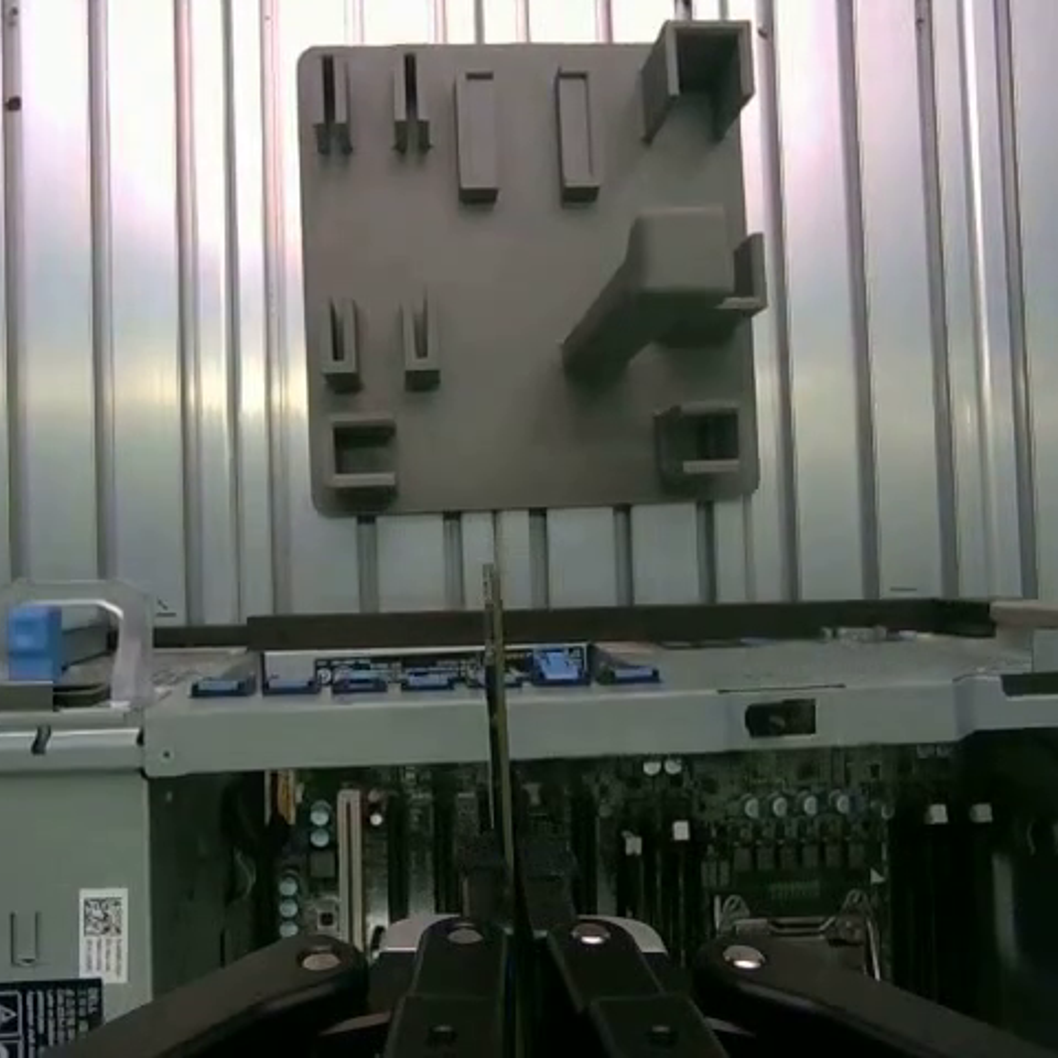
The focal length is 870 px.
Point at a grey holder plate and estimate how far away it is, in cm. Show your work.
Position in the image: (534, 263)
Edges: (525, 46), (542, 506)
Size in pixels = √((542 - 525)² + (506 - 46)²) = 460 px
Physical size ≈ 21.6 cm
Depth = focal length × physical size / size in pixels = 870 × 21.6 / 460 = 40.9 cm
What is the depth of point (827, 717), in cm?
23.9
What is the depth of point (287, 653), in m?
0.384
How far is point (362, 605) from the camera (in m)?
0.403
